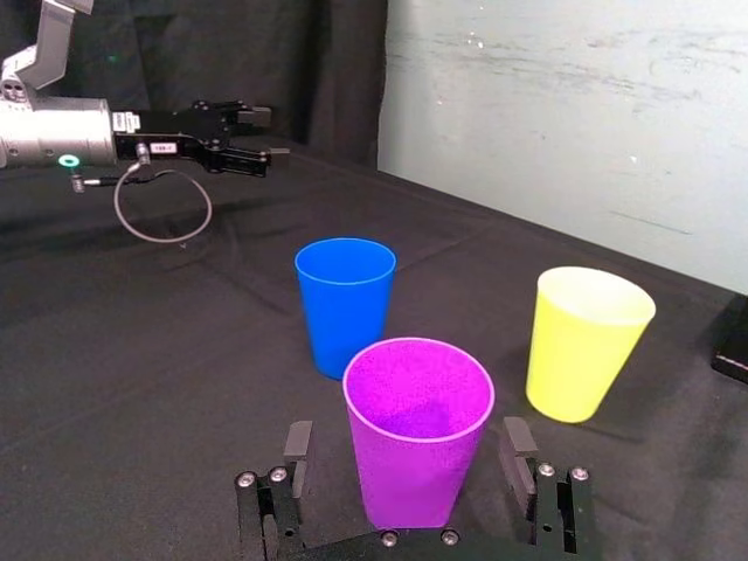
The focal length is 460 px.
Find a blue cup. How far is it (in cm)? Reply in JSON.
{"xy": [345, 302], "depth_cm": 27.0}
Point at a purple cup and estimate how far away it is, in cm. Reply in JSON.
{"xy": [417, 427], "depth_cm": 24.6}
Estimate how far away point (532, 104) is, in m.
0.791
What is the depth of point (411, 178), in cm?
106.1
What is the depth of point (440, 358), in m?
0.223
